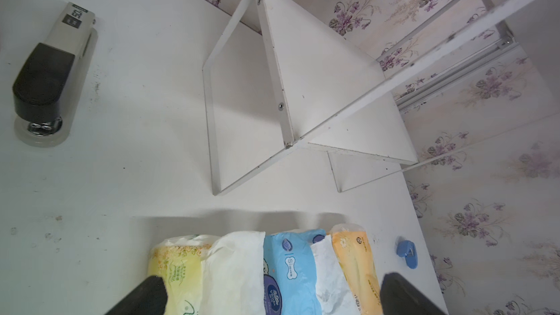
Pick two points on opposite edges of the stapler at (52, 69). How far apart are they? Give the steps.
Real size ≈ 14.9 cm
Endpoints: (30, 144), (72, 3)
Size in the image = √((72 - 30)² + (144 - 3)²) = 147 px
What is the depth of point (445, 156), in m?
0.736
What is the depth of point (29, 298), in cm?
17.8
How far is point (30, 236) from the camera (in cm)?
19.0
